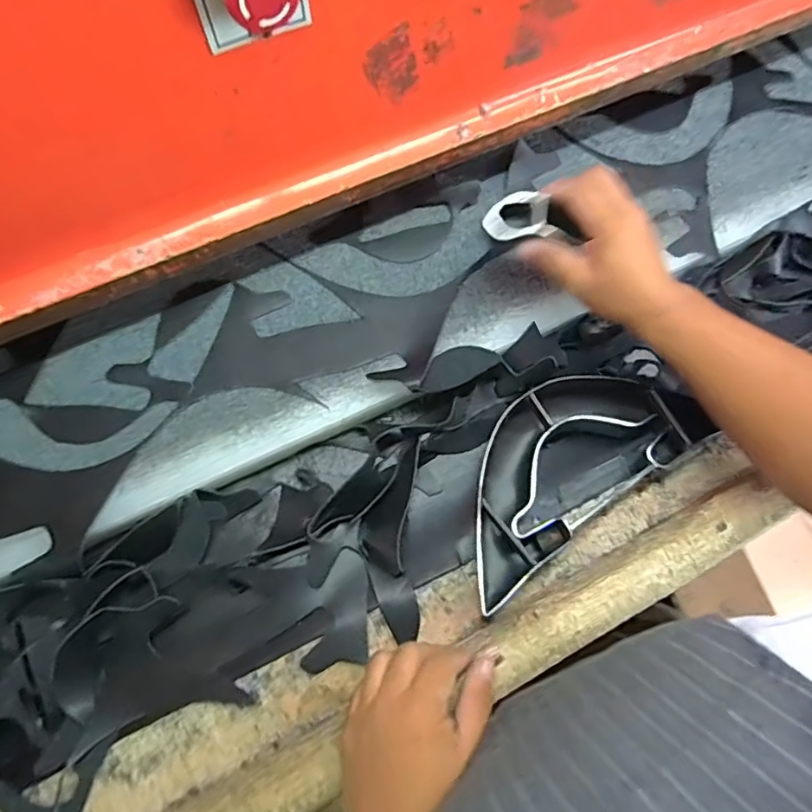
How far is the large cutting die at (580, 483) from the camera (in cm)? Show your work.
Edge pixels: (479, 607), (688, 433)
Real span ≈ 22.3 cm
Span in the image = √((688 - 479)² + (607 - 433)²) = 272 px
Focal length ≈ 580 px
Depth = focal length × real span / span in the image = 580 × 22.3 / 272 = 47.6 cm
